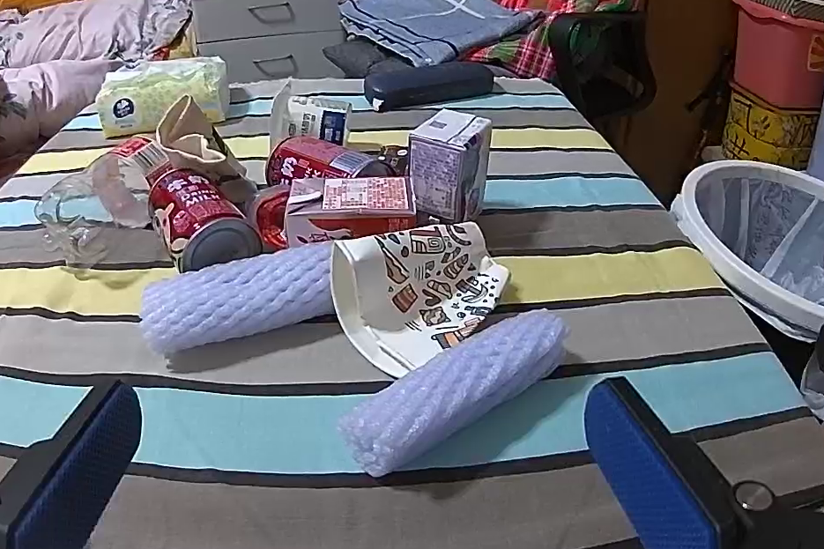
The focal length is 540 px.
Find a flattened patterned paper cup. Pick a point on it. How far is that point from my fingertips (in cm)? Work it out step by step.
Where the fingertips would meet: at (365, 367), depth ~ 13.1 cm
Flattened patterned paper cup: at (425, 288), depth ~ 28.1 cm
Forward = object depth - fingertip depth = 28.1 - 13.1 = 15.0 cm
Right of the fingertips ~ 3.1 cm
Down from the fingertips ~ -0.2 cm
Total distance = sqrt(forward**2 + right**2 + down**2) = sqrt(15.0**2 + 3.1**2 + (-0.2)**2) = 15.3 cm
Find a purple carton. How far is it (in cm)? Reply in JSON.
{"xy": [447, 165], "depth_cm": 31.5}
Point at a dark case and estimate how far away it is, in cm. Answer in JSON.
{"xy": [429, 85], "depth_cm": 55.9}
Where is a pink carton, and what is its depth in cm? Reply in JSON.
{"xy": [349, 209], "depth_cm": 28.7}
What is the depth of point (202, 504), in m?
0.191
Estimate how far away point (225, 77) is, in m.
0.557
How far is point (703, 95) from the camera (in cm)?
107.1
